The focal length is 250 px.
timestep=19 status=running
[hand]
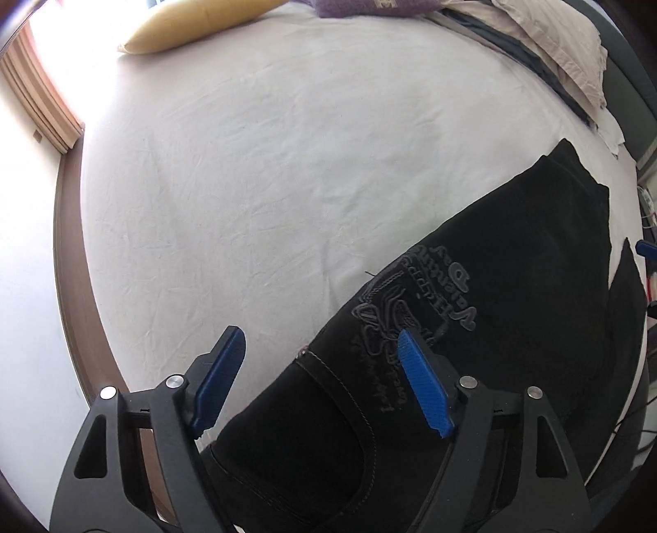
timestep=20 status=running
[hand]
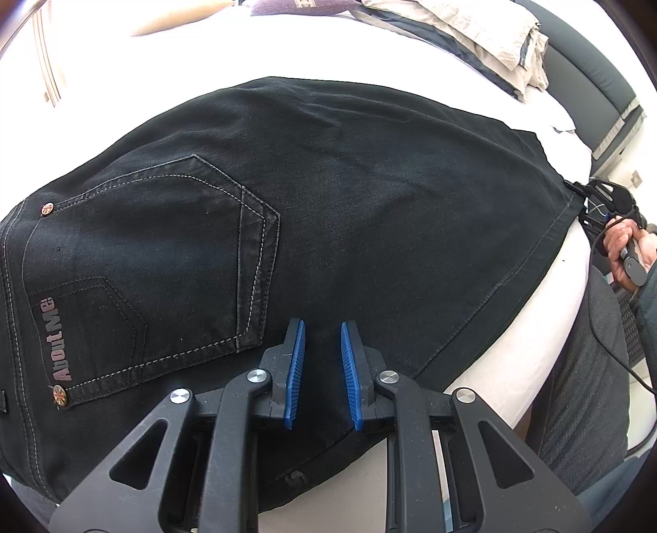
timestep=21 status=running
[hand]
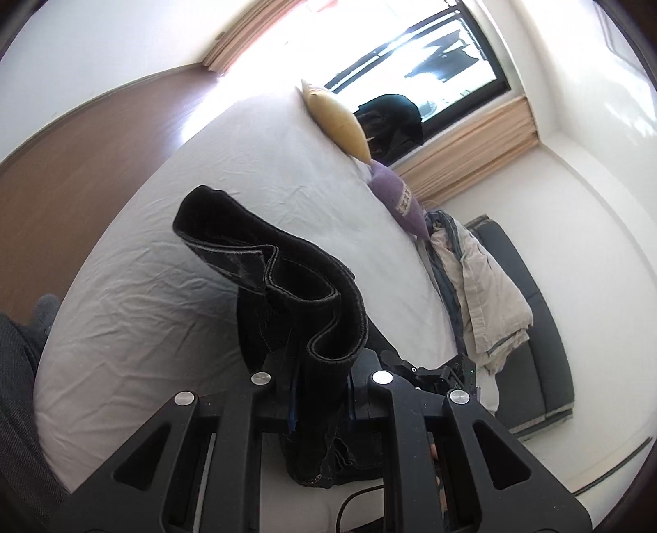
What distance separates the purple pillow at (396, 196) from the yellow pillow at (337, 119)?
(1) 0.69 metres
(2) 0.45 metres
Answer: (2)
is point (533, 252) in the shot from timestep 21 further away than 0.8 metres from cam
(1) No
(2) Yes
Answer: (2)
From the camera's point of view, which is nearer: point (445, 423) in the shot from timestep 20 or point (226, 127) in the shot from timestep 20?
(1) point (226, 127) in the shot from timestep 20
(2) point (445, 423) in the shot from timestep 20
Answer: (2)
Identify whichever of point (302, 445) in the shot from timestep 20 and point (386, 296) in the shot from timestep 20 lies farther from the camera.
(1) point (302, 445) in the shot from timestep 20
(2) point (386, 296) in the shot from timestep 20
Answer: (2)
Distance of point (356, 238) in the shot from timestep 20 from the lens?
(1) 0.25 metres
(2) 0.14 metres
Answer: (2)
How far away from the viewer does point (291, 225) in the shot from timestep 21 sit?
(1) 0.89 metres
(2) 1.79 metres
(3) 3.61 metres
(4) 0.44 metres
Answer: (4)
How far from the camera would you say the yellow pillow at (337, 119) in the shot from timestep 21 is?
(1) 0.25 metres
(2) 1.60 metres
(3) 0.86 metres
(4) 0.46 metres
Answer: (3)
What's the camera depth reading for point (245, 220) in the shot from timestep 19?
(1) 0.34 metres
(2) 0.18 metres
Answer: (2)
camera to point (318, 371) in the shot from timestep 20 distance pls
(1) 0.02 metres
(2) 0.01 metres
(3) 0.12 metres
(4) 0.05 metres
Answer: (3)
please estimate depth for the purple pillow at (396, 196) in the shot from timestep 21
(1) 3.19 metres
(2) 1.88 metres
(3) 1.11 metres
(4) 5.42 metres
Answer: (3)
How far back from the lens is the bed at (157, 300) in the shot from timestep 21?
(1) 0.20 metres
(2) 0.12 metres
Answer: (1)
